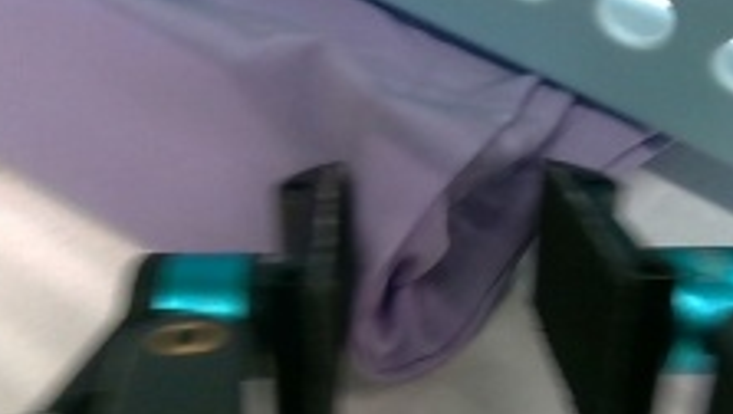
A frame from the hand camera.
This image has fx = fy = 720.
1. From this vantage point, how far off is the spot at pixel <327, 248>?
76 millimetres
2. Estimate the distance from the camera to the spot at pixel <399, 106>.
94 millimetres
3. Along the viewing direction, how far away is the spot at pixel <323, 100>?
99 millimetres
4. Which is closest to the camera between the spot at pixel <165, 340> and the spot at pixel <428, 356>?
the spot at pixel <165, 340>
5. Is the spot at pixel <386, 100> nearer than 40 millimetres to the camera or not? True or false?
false
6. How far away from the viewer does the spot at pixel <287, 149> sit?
101 millimetres
